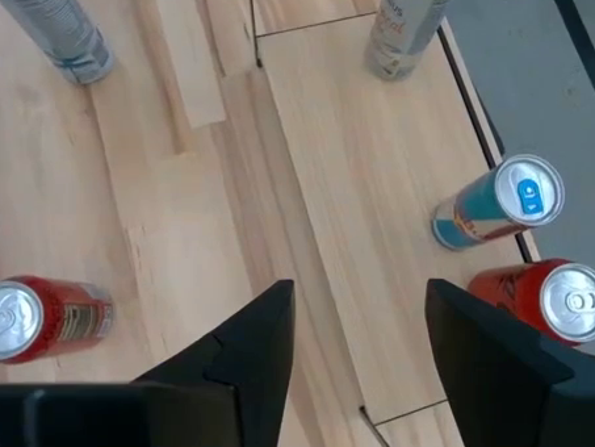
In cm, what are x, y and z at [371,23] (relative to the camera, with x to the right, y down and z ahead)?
(8.1, -22.0, 46.2)

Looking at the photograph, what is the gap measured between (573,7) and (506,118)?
1.828ft

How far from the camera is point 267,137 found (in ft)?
1.576

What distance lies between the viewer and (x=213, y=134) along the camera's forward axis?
47.9cm

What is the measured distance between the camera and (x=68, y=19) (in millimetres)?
405

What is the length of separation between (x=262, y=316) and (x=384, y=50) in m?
0.386

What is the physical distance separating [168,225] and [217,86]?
0.550 ft

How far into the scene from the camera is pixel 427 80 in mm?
450

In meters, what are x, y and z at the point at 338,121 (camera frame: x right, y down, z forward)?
(0.043, -0.105, 0.439)

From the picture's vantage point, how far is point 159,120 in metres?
0.480

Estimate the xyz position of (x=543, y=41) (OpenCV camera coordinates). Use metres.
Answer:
(0.879, -0.651, 1.455)

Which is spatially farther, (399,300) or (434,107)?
(434,107)

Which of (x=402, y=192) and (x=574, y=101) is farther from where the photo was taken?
(x=574, y=101)

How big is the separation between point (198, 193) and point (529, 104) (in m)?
1.352

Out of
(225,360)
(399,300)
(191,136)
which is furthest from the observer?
(191,136)

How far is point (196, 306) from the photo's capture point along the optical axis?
1.451 ft

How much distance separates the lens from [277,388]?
0.271 ft

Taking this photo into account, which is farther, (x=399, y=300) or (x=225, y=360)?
(x=399, y=300)

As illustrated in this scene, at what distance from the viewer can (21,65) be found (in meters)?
0.488

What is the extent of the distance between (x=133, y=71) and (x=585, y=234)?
4.618 ft

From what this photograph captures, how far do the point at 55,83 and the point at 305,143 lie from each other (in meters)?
0.289

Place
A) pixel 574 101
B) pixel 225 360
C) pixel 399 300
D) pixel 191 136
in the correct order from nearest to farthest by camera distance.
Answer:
1. pixel 225 360
2. pixel 399 300
3. pixel 191 136
4. pixel 574 101

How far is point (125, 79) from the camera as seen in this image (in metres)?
0.489
